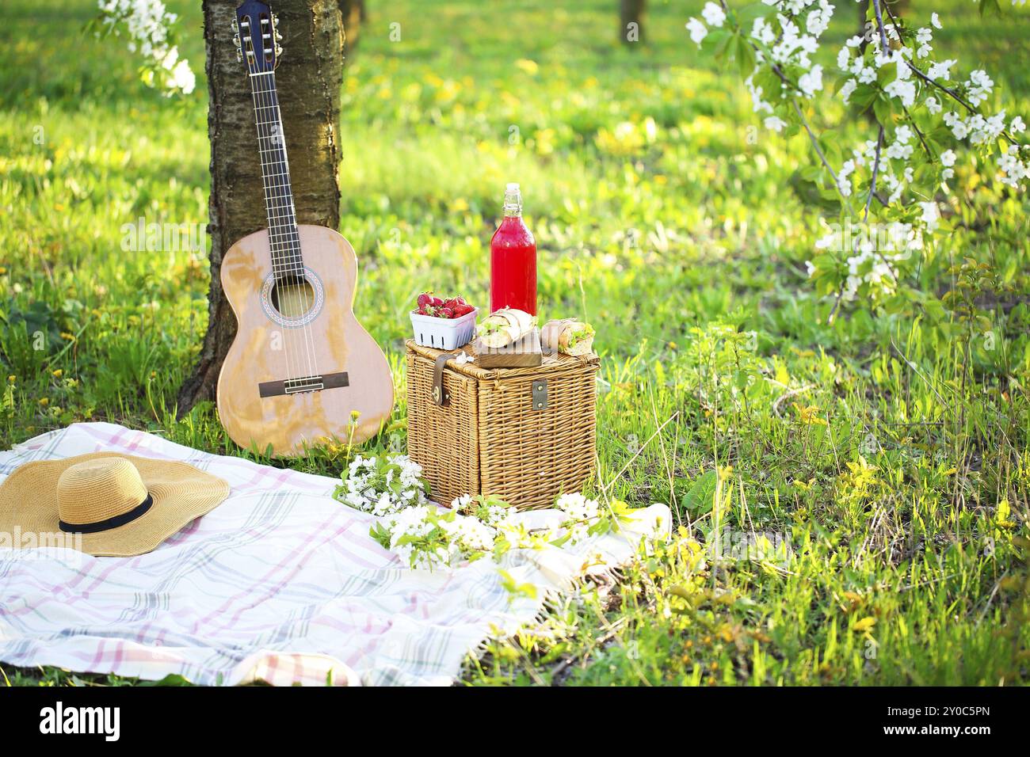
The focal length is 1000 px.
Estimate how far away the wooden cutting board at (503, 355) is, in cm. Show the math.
Opposite edges: (474, 358), (541, 346)
Real size ≈ 21.6 cm
Size in pixels = √((541 - 474)² + (358 - 346)²) = 68 px
Depth = focal length · real size / size in pixels = 1000 · 21.6 / 68 = 317.6 cm
